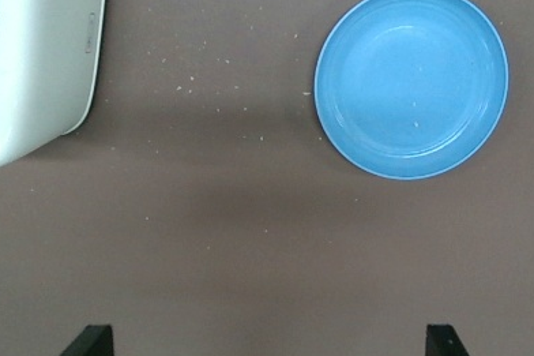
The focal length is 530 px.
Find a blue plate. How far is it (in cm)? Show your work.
Pixel: (412, 68)
Edges: (315, 82), (507, 82)
Size in the image = 507 - 315 = 192 px
True size: about 19.8 cm
Distance = focal length * true size / size in the image = 530 * 19.8 / 192 = 54.7 cm
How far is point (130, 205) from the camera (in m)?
0.581
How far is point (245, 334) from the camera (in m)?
0.627
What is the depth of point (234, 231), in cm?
59.3
